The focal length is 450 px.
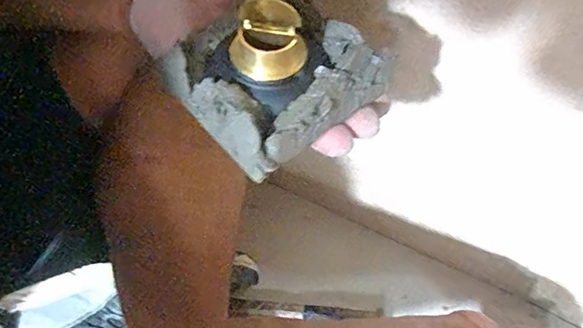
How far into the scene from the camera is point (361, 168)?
1.624 feet

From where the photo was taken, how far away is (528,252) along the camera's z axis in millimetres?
431

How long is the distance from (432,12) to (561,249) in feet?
0.795

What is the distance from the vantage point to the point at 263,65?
9.16 inches

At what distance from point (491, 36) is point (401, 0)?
0.069 meters

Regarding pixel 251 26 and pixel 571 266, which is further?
pixel 571 266

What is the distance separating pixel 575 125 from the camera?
33.5 cm

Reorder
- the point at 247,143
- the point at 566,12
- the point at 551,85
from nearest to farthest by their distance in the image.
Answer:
the point at 247,143, the point at 566,12, the point at 551,85

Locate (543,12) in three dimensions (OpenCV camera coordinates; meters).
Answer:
(0.165, -0.099, 0.303)

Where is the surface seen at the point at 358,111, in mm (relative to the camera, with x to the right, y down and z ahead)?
(36, -28, 242)

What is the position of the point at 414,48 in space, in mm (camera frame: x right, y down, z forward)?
(98, -92, 365)

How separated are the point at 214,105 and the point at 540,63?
0.236 metres

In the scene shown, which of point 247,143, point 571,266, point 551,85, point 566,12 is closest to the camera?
point 247,143

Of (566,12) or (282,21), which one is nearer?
(282,21)

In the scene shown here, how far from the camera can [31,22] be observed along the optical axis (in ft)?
1.251

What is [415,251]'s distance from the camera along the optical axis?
522mm

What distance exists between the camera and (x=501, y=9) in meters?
0.316

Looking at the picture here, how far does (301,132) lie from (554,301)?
373 mm

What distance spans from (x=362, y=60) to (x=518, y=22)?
142mm

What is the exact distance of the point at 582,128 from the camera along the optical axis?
334 mm

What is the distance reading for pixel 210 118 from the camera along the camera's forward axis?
0.782 ft
